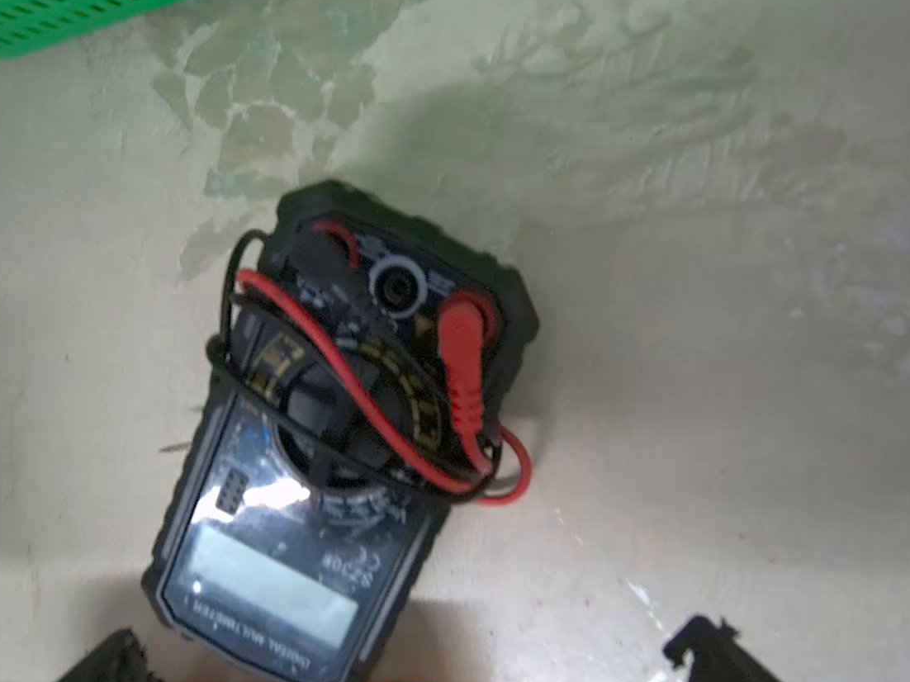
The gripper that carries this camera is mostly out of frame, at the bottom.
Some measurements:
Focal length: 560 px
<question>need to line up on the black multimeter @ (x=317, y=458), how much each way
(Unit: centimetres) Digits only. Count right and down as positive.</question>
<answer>-2.4, -0.7</answer>
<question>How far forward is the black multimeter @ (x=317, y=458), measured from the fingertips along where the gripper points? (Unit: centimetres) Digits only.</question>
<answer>4.4</answer>
